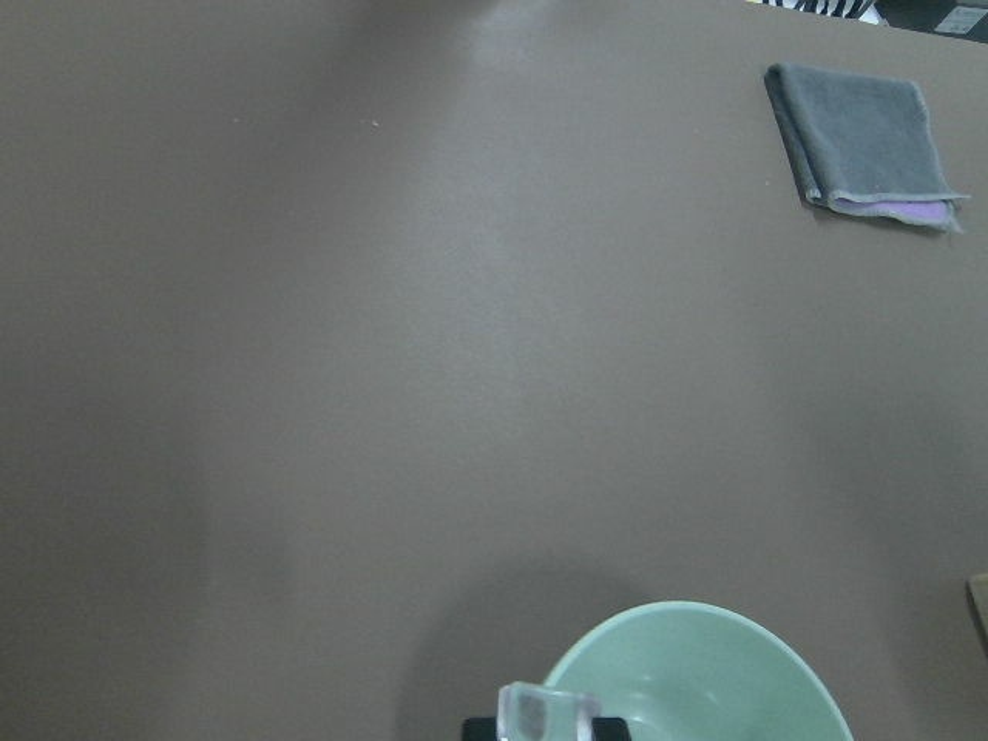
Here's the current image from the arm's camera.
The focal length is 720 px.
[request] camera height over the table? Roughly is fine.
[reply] 304 mm
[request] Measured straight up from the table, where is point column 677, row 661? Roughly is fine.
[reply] 32 mm
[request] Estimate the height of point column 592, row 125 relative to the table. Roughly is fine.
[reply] 0 mm
